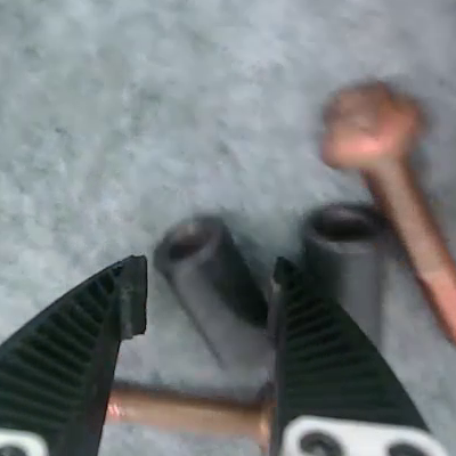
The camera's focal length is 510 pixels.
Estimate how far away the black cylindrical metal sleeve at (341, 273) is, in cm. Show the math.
Actual span ≈ 1.7 cm
Opposite edges: (306, 273), (385, 275)
Span in the image = √((385 - 306)² + (275 - 273)²) = 79 px
Distance = focal length × actual span / span in the image = 510 × 1.7 / 79 = 11.0 cm
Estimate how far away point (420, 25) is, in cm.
10.7
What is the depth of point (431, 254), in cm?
11.7
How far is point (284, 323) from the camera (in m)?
0.101
